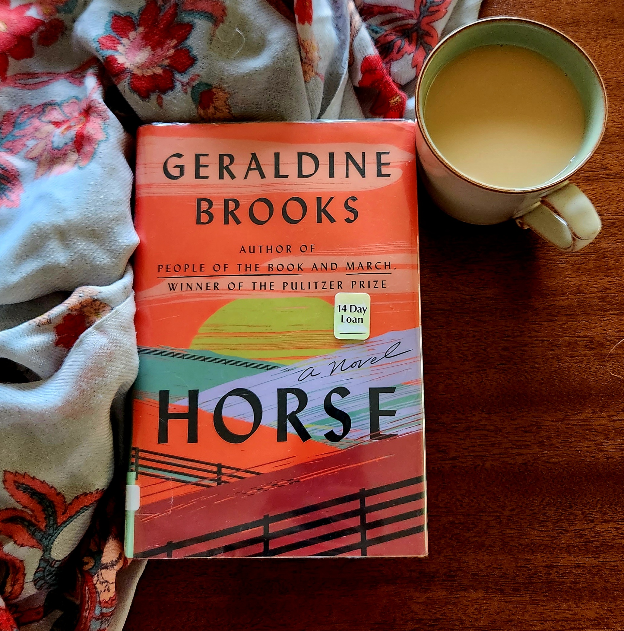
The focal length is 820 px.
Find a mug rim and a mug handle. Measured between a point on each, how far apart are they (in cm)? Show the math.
Mug rim: at (482, 183), depth ≈ 39.1 cm
Mug handle: at (563, 219), depth ≈ 39.9 cm
Gap across the image ≈ 4.5 cm
Depth gap = 39.9 - 39.1 = 0.8 cm
Total distance = √(gap across the image² + depth gap²) = √(4.5² + 0.8²) = 4.6 cm
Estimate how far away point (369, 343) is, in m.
0.414
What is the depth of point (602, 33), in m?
0.469
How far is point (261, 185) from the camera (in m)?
0.425
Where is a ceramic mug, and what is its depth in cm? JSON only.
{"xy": [530, 202], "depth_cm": 40.4}
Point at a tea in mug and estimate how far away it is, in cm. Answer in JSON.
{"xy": [505, 116], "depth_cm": 41.4}
